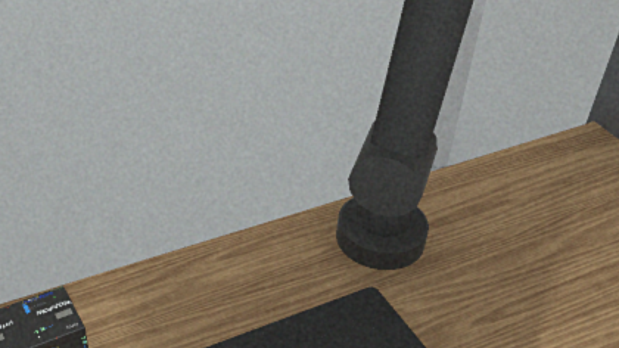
How far apart are the surface at 467,164 and the surface at 165,193 in real space, point to point, in cm? Tell me briefly.
I get 127.5 centimeters.
In this image, which is closer: the surface at 380,252 or the surface at 165,193? Tell me briefly.
The surface at 380,252 is in front.
For this image, is the surface at 229,319 less than 200 centimeters away from the camera? (yes/no)
yes
Please report the distance between the lens and the surface at 467,164. Answer in cm. Tell me briefly.
I'd say 111.7 centimeters.
How far off is the surface at 431,270 from whoever took this picture, in cm? Tell me briefly.
That's 95.9 centimeters.
Quick one: depth of the surface at 310,314, in cm? Tell me briefly.
Close to 87.6 centimeters.
Find the distance between the surface at 68,308 and the camera. Answer in cm. Tell me briefly.
That's 78.0 centimeters.
